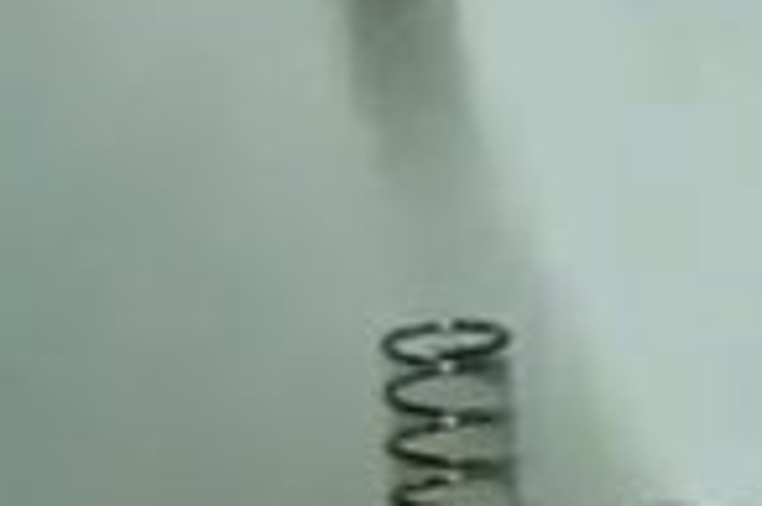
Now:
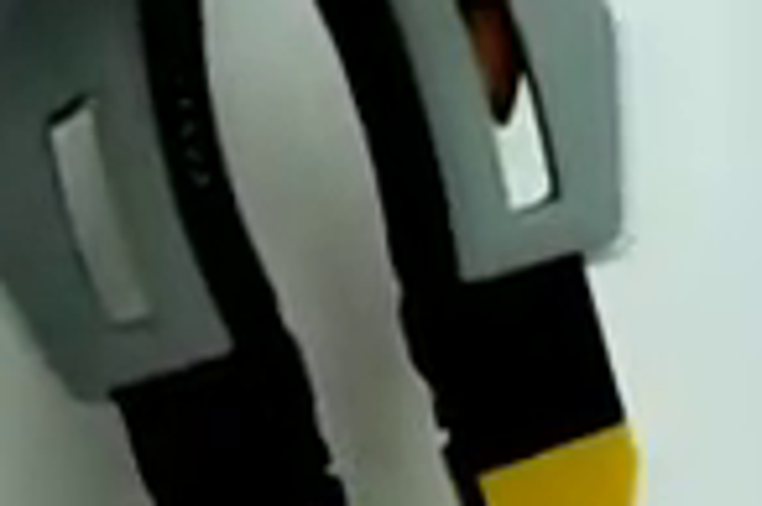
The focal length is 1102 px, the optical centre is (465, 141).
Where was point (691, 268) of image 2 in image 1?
out of view
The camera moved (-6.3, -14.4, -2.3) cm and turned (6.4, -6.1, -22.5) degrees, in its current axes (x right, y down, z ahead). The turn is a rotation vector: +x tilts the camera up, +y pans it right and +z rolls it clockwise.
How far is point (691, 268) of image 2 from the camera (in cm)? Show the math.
Match in image 1: out of view, so can't triangulate
Depth ~ 24.2 cm
